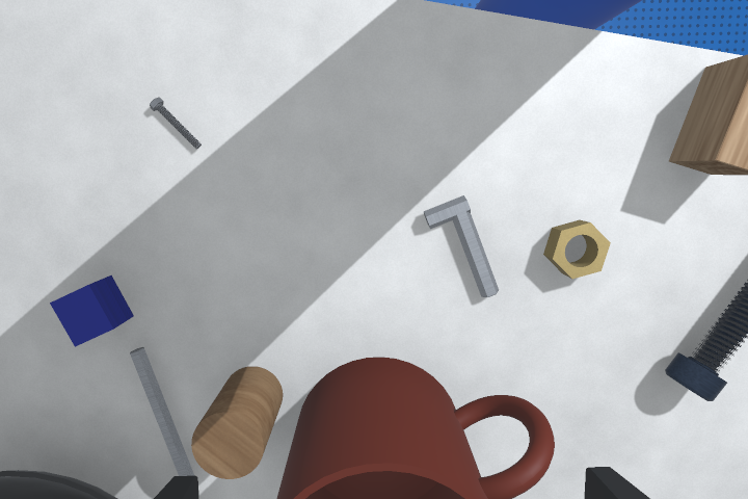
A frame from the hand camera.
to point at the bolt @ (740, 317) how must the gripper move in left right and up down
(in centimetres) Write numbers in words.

right eighteen centimetres, then up one centimetre

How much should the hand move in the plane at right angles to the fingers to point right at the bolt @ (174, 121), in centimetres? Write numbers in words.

left ten centimetres, then up eleven centimetres

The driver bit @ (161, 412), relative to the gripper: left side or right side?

left

